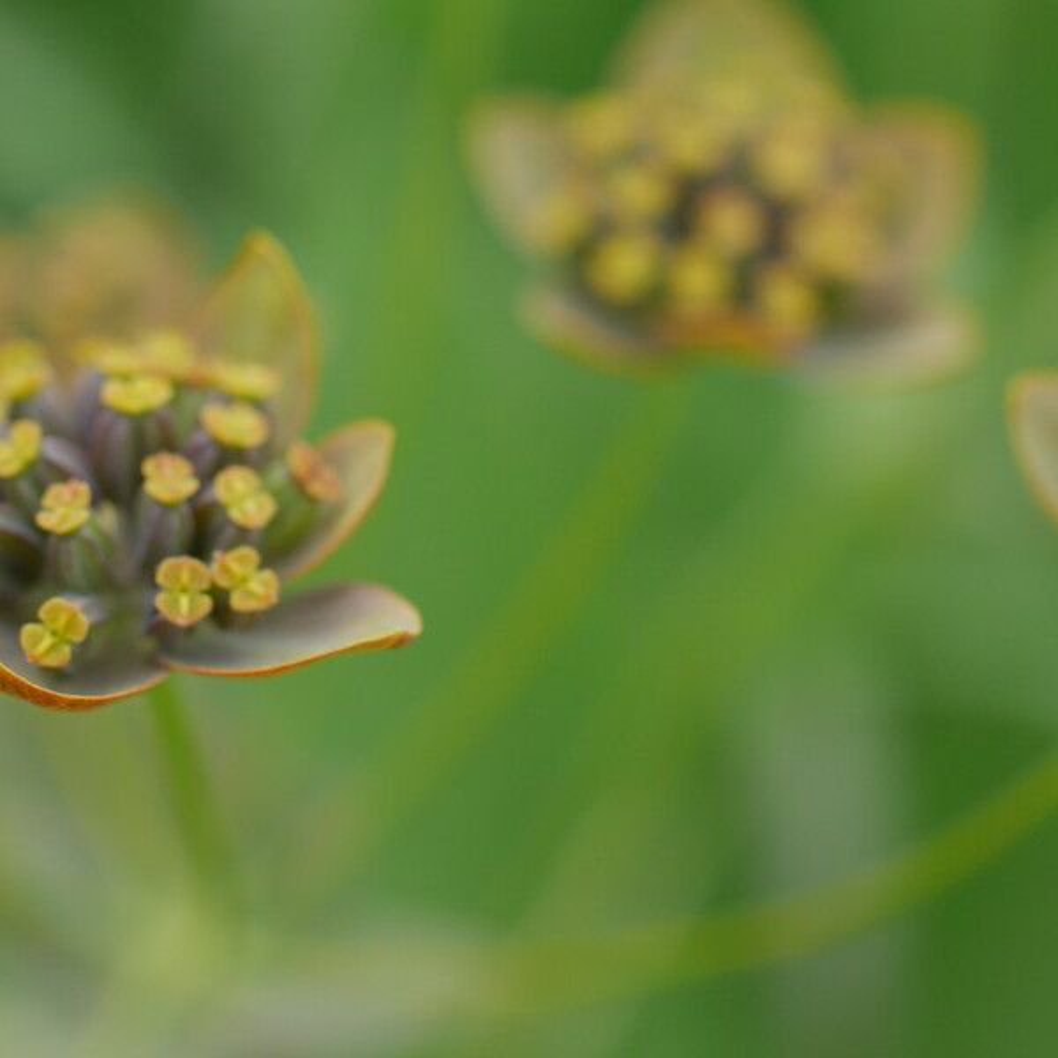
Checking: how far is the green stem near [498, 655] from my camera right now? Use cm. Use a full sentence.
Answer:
In camera coordinates, the green stem near [498, 655] has a depth of 7.5 cm.
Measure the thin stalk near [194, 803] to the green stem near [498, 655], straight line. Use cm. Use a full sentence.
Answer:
The 3D distance between the thin stalk near [194, 803] and the green stem near [498, 655] comes to 1.4 cm.
